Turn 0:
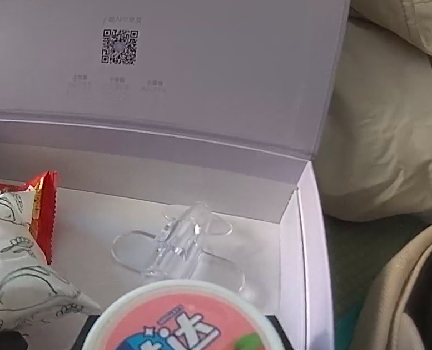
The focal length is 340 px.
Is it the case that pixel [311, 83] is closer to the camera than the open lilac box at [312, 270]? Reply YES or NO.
NO.
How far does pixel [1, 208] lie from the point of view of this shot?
12.0 cm.
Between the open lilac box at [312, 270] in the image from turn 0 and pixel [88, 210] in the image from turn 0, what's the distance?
13.7 cm.
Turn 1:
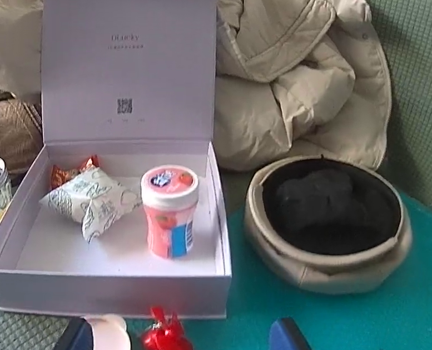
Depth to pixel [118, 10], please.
38.7 cm.
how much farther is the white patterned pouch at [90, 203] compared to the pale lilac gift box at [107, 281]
7.9 cm.
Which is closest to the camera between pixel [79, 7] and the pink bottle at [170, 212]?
The pink bottle at [170, 212].
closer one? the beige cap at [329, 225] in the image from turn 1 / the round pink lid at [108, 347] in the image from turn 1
The round pink lid.
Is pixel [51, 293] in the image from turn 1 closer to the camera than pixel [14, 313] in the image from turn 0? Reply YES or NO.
NO.
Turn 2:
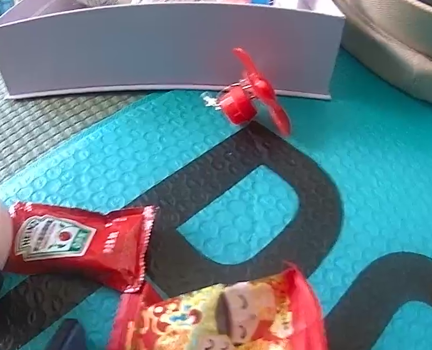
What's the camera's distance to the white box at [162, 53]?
19.4 cm.
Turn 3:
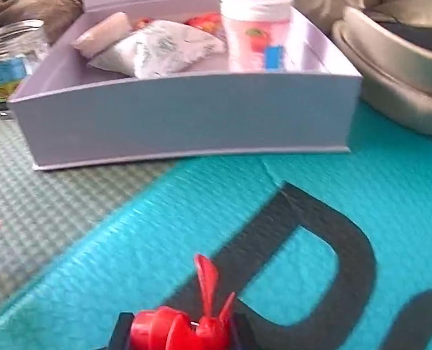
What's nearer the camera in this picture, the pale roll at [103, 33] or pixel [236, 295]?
Pixel [236, 295].
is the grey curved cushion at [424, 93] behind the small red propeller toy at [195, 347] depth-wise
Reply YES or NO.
YES.
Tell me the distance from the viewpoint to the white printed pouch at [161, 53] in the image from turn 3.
27.0 cm.
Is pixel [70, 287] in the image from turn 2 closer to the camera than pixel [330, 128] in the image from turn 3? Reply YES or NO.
YES.
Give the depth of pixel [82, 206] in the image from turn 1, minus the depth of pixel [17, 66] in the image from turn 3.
7.3 cm.
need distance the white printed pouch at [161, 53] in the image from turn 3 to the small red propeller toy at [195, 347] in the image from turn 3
23.9 cm.
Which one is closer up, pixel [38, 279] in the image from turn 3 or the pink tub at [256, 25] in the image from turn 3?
Pixel [38, 279] in the image from turn 3.
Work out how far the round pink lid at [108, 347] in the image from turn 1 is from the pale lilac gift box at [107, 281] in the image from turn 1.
5.4 cm.
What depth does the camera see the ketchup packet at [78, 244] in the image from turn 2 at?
12.5 cm.
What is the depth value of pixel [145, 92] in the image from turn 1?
41.3 cm.
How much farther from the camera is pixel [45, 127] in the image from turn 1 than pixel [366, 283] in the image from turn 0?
21.2 cm.
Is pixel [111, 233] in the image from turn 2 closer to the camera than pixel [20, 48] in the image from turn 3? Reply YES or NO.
YES.
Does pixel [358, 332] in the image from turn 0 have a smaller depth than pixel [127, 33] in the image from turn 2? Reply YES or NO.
YES.
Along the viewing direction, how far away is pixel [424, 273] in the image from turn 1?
35.7 cm.
